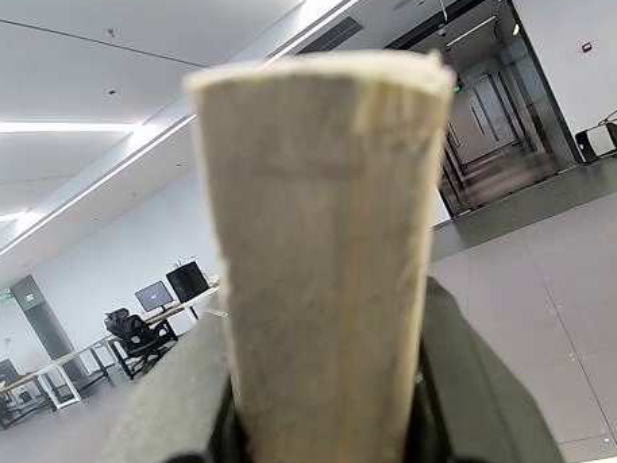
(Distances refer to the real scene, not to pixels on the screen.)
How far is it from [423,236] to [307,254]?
16 millimetres

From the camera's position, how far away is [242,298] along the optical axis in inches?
2.23

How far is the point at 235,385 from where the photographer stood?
61 millimetres

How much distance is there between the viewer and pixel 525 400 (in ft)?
0.193

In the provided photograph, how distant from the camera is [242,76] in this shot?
0.161 ft

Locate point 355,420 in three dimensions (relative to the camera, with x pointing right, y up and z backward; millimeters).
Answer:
(7, -29, -60)

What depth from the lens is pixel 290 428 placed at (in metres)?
0.061

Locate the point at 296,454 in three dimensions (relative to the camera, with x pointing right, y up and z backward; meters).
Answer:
(-0.002, -0.035, -0.063)

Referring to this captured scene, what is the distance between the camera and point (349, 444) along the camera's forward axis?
6.2 cm

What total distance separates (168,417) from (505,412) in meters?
0.048

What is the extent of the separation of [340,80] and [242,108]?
0.039ft

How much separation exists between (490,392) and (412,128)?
0.041 meters

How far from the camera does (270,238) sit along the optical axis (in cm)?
5.4

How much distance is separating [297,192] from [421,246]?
19mm

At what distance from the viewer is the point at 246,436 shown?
62mm

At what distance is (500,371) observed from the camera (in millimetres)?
62

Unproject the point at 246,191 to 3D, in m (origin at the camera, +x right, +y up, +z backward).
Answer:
(-0.008, 0.005, -0.053)
